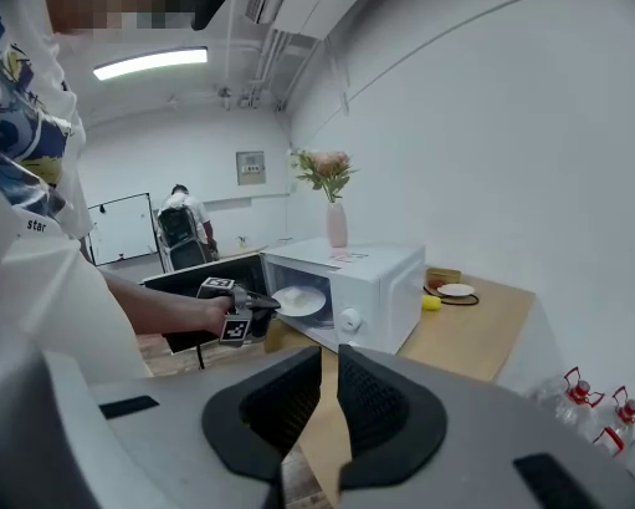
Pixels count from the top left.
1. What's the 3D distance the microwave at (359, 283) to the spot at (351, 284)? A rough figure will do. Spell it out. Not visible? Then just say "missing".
Eighteen millimetres.
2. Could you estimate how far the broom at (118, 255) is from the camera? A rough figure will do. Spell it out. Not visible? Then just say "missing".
missing
